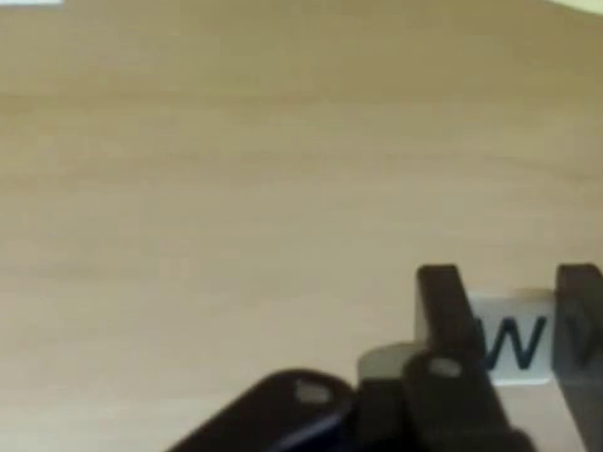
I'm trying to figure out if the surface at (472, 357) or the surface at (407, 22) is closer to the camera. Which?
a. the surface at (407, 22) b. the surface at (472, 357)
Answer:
b
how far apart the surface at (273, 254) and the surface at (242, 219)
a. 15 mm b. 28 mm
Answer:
a
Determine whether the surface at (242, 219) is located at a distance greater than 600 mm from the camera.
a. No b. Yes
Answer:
a
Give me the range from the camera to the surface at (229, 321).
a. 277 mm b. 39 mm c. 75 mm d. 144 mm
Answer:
a
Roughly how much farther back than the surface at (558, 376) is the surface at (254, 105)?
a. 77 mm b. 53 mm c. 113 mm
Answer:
a
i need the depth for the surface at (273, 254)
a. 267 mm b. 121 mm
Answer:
a
